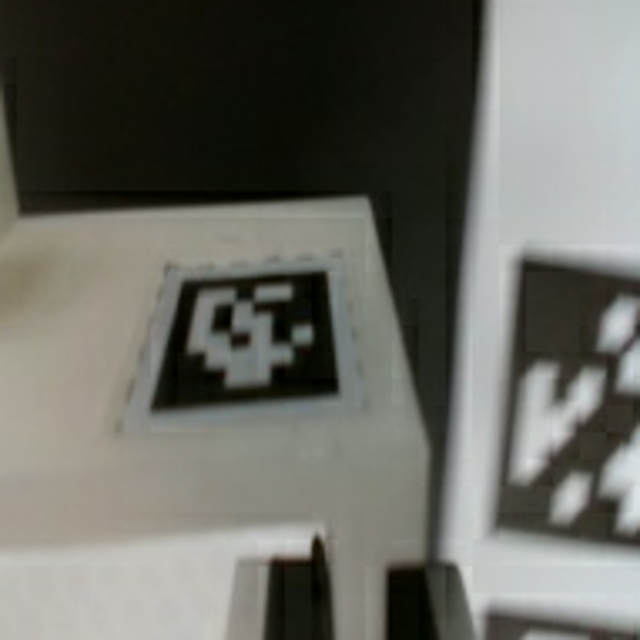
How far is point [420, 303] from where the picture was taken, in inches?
5.4 in

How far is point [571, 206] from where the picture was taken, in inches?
5.2 in

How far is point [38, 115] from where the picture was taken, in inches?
5.1 in

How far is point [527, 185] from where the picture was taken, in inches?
5.1 in

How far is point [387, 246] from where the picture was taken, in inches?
5.3 in

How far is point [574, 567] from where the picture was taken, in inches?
6.0 in

